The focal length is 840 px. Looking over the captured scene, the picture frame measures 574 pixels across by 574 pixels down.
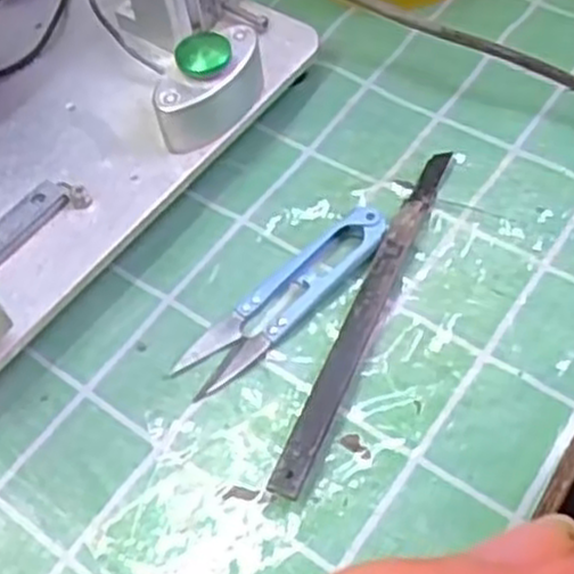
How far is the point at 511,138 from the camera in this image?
370 mm

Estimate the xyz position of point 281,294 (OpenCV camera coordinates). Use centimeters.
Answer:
(-0.2, 0.3, 33.5)

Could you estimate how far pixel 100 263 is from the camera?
33.0cm

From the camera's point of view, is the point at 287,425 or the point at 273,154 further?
the point at 273,154

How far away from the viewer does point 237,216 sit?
358 mm

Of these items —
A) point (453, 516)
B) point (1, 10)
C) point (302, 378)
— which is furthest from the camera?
point (1, 10)

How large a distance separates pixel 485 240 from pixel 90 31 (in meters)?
0.212

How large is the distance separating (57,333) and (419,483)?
0.500ft

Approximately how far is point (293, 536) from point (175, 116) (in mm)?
170

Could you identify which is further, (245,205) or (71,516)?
(245,205)

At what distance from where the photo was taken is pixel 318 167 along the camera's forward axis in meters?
0.370

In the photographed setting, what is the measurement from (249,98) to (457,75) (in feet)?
0.344

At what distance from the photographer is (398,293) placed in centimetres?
33.0

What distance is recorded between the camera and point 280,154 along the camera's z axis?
377 millimetres

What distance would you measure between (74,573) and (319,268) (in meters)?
0.145

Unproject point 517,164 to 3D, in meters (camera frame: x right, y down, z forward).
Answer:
(0.100, -0.053, 0.360)

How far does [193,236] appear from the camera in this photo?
1.170 ft

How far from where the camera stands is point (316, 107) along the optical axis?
39.1 centimetres

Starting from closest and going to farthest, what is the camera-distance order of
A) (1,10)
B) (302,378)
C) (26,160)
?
(302,378)
(26,160)
(1,10)

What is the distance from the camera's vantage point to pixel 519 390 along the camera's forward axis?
30.4 cm

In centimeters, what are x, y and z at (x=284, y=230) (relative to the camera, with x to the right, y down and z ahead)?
(-0.1, -2.4, 35.1)

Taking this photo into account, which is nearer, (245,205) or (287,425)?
(287,425)

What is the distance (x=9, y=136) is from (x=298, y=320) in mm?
156
